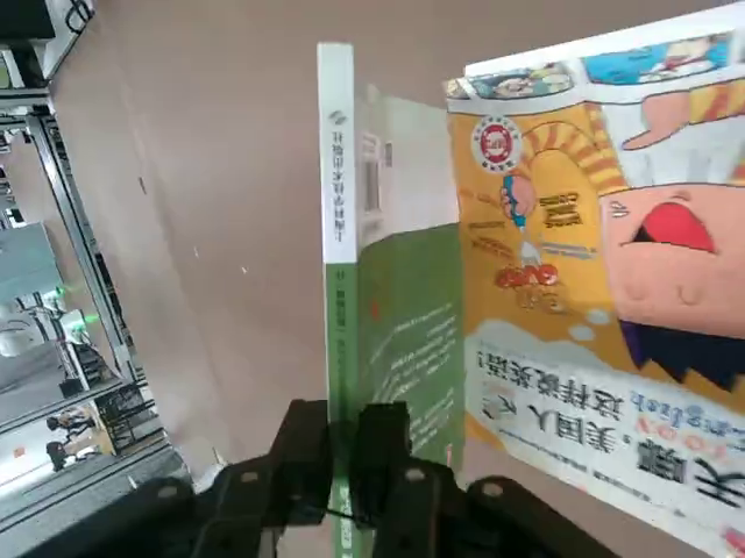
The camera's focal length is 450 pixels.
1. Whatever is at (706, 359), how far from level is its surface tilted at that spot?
1 deg
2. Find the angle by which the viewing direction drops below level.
36 deg
